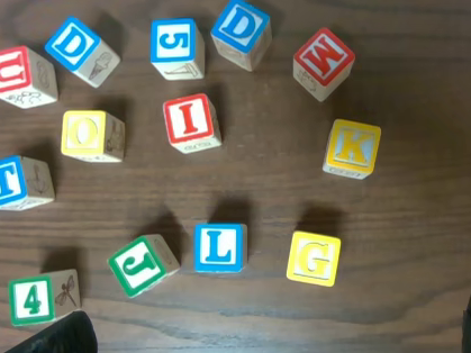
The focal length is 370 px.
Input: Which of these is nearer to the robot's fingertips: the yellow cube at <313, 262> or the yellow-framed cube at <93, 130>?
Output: yellow cube
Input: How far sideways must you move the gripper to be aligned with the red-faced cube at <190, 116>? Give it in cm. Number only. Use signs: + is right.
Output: -5.2
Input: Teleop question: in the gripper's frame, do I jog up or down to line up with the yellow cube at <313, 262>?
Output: down
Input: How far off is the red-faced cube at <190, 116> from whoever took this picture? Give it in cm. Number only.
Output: 23.8
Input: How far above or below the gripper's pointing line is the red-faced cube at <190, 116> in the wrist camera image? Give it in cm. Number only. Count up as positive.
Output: 2.2
